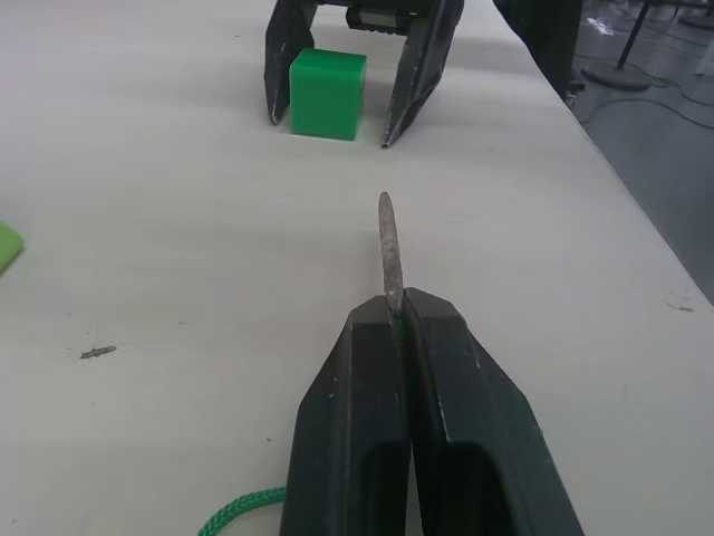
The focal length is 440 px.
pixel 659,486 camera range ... 3.5 inches
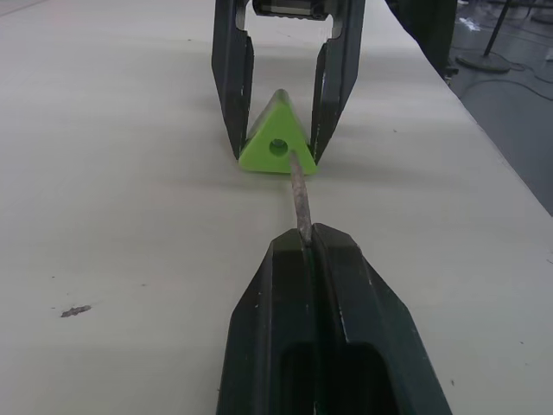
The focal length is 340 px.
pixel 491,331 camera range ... 3.8 inches
